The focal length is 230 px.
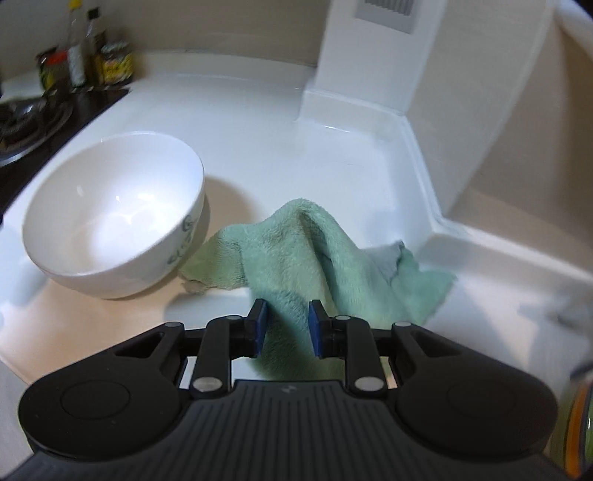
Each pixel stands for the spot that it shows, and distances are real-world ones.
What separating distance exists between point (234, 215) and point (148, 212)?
0.300ft

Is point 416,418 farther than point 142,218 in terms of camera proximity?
No

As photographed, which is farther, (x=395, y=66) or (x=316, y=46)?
(x=316, y=46)

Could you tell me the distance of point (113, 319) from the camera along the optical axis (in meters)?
0.147

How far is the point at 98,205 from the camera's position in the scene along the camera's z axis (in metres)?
0.184

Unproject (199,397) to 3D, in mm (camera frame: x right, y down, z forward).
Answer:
(-25, 42, 50)

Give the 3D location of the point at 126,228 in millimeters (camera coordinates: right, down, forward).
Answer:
(-168, -15, 193)

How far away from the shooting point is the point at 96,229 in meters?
0.181

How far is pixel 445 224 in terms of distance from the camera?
0.188m

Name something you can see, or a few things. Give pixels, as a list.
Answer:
- green cloth [315, 252]

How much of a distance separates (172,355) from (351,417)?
62mm

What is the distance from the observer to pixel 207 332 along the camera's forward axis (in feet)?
0.268

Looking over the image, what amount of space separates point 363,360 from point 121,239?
0.233 metres

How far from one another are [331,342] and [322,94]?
349 mm

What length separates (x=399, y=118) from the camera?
30.7 cm

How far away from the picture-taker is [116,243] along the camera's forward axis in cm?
18.4

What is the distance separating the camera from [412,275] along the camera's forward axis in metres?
0.204

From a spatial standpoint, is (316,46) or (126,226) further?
(316,46)
